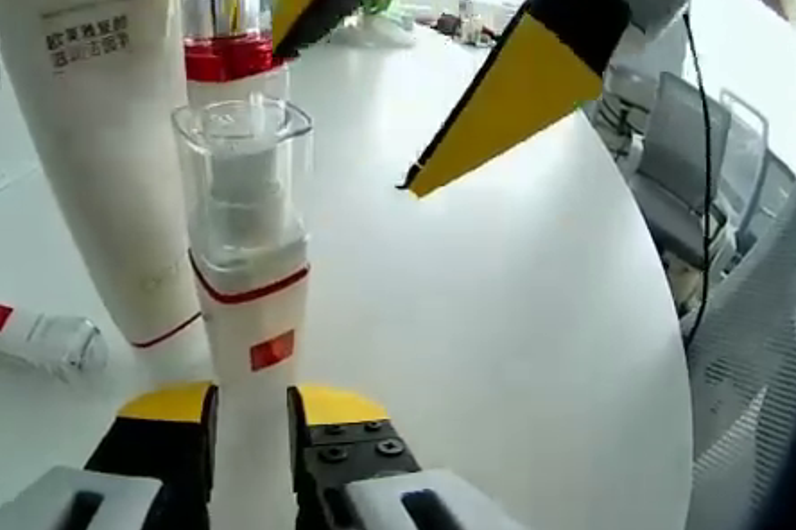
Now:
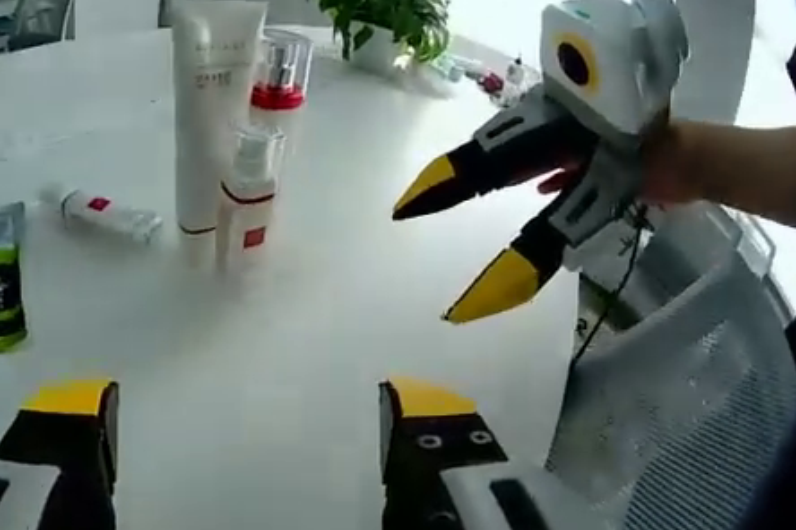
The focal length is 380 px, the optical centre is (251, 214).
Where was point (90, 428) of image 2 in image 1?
on the gripper
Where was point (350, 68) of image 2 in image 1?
hidden
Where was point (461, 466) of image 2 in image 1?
on the gripper
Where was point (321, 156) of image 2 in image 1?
[306, 146]
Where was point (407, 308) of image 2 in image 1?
[508, 347]
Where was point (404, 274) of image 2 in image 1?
[483, 293]
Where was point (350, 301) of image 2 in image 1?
[432, 371]
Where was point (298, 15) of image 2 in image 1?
hidden
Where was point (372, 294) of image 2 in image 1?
[456, 345]
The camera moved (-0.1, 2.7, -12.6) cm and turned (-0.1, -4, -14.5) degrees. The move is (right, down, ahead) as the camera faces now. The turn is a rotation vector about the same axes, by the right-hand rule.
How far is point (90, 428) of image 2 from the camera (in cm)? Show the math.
In image 1: it moves with the camera, so can't triangulate
Estimated depth ≈ 7.8 cm
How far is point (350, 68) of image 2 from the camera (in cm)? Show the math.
In image 1: hidden, so can't triangulate
Estimated depth ≈ 88.3 cm
